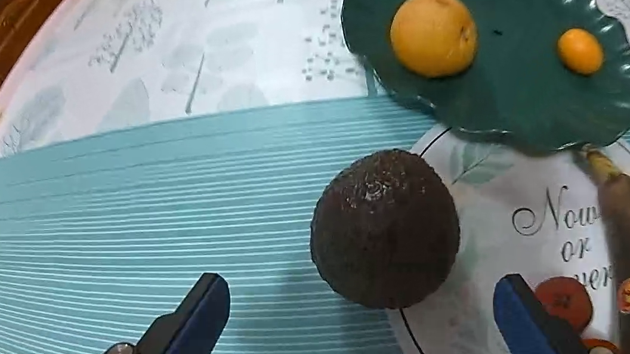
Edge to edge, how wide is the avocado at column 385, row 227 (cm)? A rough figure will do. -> approximately 6 cm
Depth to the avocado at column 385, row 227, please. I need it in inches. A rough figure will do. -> approximately 5 in
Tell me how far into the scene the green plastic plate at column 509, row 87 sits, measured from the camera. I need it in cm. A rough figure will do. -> approximately 22 cm
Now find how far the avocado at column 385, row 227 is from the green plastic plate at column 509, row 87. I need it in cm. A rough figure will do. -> approximately 16 cm
